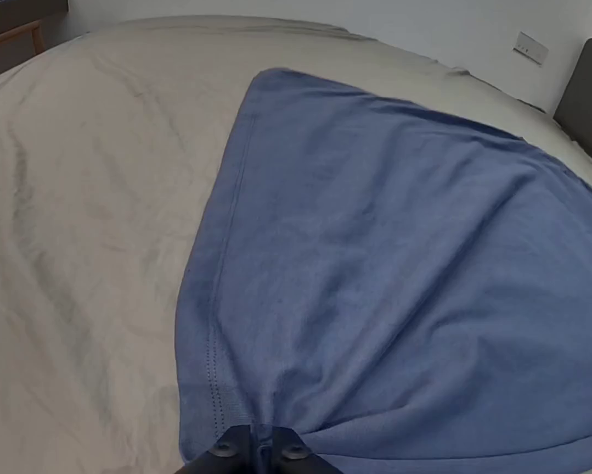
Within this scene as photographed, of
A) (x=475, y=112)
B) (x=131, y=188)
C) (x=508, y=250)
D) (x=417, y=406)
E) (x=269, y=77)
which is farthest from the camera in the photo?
(x=475, y=112)

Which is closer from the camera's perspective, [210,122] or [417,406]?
[417,406]

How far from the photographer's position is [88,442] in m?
0.093

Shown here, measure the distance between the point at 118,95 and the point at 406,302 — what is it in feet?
1.335

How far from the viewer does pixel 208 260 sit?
0.174 meters

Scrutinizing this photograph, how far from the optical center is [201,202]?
208 mm

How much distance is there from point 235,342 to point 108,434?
75 mm

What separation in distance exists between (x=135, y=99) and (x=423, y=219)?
1.134 feet

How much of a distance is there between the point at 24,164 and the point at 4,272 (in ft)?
0.469

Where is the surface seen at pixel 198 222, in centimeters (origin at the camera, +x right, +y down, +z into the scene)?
(-6.2, -1.1, 19.4)

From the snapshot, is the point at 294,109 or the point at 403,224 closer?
the point at 403,224

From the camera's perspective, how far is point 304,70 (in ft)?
1.631

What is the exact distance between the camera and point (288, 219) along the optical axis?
0.211m

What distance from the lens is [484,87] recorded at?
37.37 inches

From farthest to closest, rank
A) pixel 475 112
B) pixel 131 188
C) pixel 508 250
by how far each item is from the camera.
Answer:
pixel 475 112
pixel 508 250
pixel 131 188

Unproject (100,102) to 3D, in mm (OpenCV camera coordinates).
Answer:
(-237, -181, 324)

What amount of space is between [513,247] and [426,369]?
16.6 cm

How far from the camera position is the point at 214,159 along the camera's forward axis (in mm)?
249

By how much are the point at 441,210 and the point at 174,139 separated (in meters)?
0.241

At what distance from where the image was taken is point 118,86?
36.8 cm

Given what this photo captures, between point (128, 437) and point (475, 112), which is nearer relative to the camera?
point (128, 437)

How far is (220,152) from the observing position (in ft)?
0.847

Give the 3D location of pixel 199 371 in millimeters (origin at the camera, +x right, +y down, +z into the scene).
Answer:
(-43, 60, 127)
